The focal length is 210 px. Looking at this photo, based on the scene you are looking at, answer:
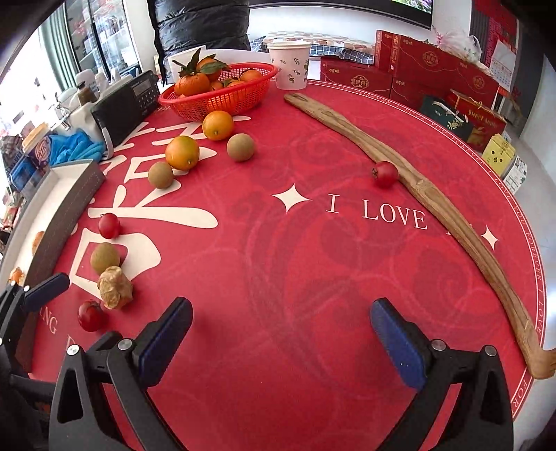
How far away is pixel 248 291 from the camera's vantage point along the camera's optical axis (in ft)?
0.398

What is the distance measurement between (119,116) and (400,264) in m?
0.410

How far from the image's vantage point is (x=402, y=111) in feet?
0.807

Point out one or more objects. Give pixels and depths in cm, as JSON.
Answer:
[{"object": "lone red fruit", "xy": [385, 174], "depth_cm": 14.7}, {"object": "long wooden stick", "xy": [452, 222], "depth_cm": 12.8}, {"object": "paper cup", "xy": [290, 64], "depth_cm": 24.4}]

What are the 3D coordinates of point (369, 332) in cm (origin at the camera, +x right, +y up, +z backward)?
(4.9, -5.2, -10.3)

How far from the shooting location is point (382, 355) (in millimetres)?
95

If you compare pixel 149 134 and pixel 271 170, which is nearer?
pixel 271 170

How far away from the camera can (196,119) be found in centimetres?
22.7

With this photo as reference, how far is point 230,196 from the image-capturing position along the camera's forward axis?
162 mm

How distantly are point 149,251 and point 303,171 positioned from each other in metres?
0.139

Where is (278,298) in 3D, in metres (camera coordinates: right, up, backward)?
(-0.001, -0.034, -0.118)

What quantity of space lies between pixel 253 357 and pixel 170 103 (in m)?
0.262

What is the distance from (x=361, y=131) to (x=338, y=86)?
188mm

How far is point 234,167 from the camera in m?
0.182

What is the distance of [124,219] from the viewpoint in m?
0.161

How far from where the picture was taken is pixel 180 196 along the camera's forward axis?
0.167 meters

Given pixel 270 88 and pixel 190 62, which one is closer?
pixel 190 62
